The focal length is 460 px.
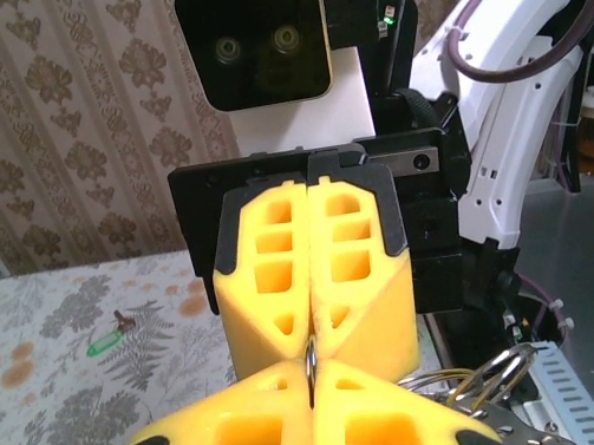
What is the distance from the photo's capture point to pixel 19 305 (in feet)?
2.37

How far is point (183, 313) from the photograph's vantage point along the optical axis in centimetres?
65.1

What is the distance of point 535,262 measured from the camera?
2.038 ft

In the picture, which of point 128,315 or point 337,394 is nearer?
point 337,394

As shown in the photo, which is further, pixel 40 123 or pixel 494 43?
pixel 40 123

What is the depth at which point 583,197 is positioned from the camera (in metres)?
0.72

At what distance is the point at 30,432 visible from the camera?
1.736 ft

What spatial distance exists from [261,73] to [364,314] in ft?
0.27

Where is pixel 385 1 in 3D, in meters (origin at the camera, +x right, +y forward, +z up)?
(0.040, 0.204, 0.100)

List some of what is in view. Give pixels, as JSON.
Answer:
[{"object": "keyring", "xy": [507, 365]}]

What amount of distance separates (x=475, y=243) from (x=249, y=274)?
14.89 inches

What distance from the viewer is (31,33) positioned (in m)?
0.63

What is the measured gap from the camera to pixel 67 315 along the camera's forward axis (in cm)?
68.3

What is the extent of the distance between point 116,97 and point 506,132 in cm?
54.3

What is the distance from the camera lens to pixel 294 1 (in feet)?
0.42

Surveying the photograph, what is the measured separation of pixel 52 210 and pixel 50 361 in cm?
28.8

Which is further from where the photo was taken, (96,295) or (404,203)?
(96,295)

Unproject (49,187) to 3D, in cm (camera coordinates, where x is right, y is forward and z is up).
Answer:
(-41.3, 76.6, 5.9)
